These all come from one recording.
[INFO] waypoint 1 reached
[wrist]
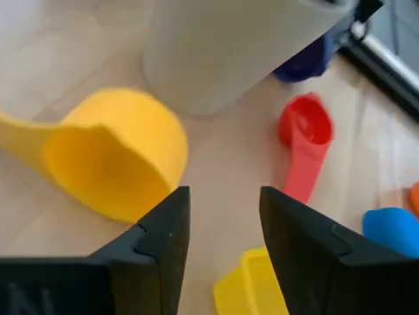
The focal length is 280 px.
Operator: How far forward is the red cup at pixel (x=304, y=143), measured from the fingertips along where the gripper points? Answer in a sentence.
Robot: Only counting the approach direction, the red cup at pixel (x=304, y=143) is forward of the fingertip plane by 0.171 m.
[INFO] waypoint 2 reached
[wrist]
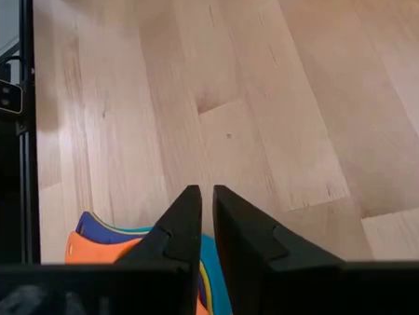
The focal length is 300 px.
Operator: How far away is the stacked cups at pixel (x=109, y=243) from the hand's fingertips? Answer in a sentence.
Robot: The stacked cups at pixel (x=109, y=243) lie roughly 0.132 m from the fingertips.
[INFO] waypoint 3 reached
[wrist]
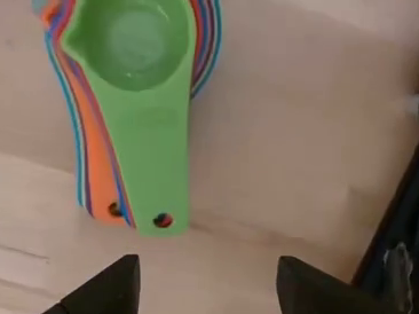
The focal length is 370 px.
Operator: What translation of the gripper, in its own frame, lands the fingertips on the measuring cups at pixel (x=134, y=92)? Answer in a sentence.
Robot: To bring the fingertips to the measuring cups at pixel (x=134, y=92), the gripper must move 0.030 m to the left, 0.044 m up and 0.075 m forward.
